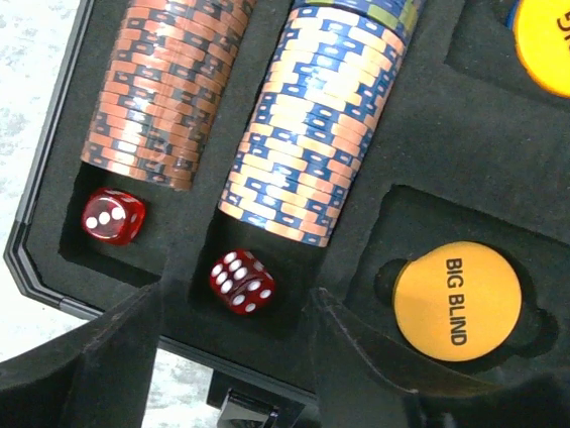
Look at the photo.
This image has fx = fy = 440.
Counting only the direction the gripper points, the red die located at <112, 216> is ahead of the jaw tips by 1.1 inches.
The yellow button located at <457, 290> lies roughly 3.4 inches from the fingertips.
Centering the tool tip on the red die located at <112, 216> calls for a sideways translation of 1.8 inches to the left.
